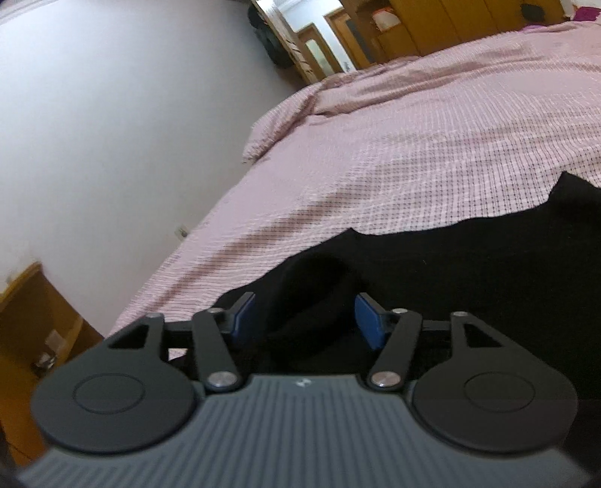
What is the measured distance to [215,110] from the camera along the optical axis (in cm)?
211.4

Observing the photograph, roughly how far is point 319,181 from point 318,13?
346.5 centimetres

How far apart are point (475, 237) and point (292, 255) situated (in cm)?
22.6

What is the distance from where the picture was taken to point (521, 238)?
7.35 inches

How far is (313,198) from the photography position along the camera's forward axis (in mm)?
417

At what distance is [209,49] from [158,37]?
0.541 meters

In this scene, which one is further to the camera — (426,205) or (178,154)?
(178,154)

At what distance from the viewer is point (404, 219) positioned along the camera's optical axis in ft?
0.996

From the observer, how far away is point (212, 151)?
206.8 centimetres

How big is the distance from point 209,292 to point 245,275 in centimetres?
7.6

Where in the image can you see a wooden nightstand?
(33, 319)

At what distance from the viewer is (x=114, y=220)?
4.731ft

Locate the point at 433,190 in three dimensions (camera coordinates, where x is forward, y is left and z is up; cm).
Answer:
(30.5, -15.0, 5.5)

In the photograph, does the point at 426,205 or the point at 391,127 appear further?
the point at 391,127

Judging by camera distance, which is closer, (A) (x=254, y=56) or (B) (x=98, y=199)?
(B) (x=98, y=199)

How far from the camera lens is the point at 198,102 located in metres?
1.990

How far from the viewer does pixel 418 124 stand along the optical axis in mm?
479

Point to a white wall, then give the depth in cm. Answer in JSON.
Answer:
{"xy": [112, 112], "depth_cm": 141.4}

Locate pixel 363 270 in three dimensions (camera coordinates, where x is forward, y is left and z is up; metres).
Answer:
(0.245, -0.051, -0.030)

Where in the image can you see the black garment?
[311, 296]
